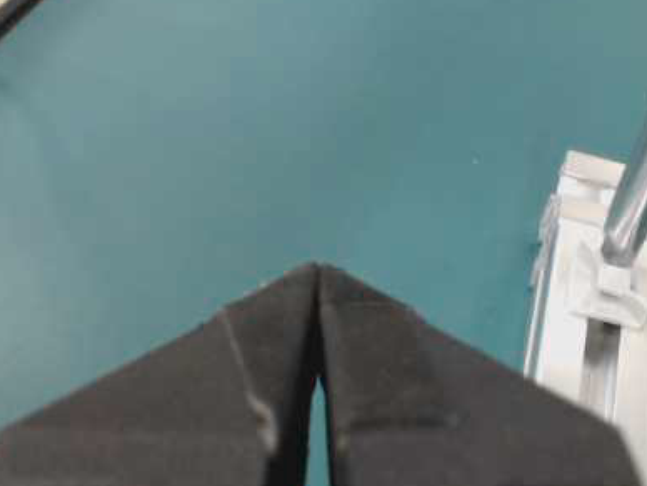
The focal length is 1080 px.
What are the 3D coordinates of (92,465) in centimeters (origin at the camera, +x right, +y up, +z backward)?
(-1.7, -1.7, -8.1)

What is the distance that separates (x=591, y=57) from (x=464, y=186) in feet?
0.294

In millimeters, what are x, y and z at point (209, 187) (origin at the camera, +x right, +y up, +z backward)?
(-34, 16, -321)

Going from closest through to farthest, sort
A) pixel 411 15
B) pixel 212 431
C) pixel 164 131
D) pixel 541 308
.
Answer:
pixel 212 431
pixel 541 308
pixel 164 131
pixel 411 15

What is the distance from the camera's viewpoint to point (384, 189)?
1.082ft

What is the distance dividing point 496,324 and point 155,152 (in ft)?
0.373

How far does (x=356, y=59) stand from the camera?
1.214 ft

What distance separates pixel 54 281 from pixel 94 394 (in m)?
0.204

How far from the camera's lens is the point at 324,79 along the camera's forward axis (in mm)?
361

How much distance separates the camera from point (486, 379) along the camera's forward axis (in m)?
0.098

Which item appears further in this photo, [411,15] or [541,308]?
[411,15]

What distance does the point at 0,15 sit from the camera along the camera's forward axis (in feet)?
1.182

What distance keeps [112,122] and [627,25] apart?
0.649 ft

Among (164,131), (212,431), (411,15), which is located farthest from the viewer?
(411,15)

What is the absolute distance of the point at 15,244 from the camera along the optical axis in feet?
0.973

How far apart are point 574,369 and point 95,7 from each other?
0.210 m

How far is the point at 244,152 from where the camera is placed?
0.332 m

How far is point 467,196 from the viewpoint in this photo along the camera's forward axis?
1.091 ft

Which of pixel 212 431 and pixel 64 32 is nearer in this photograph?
pixel 212 431

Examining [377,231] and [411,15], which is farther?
[411,15]

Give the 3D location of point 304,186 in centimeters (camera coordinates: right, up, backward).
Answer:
(-0.6, 1.7, -32.6)

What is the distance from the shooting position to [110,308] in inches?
11.27

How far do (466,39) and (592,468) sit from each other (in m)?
0.318
